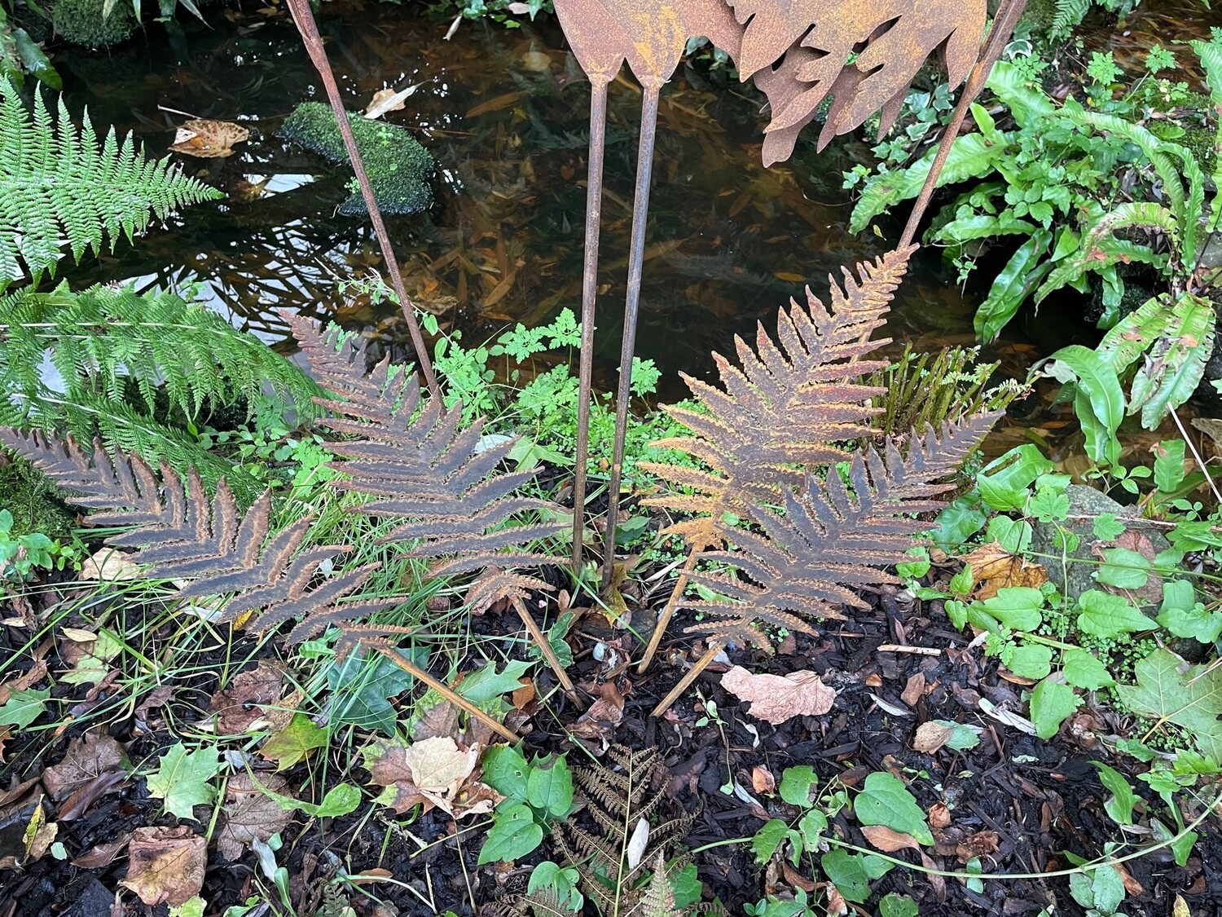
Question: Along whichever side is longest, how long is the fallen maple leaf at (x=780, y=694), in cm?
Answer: My estimate is 8.9cm.

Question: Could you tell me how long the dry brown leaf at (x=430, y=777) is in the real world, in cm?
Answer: Somewhere around 10.2cm.

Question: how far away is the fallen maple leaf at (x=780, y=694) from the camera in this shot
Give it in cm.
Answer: Maybe 70.5cm.

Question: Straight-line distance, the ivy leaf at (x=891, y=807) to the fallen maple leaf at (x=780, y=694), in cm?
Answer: Close to 11.4cm.

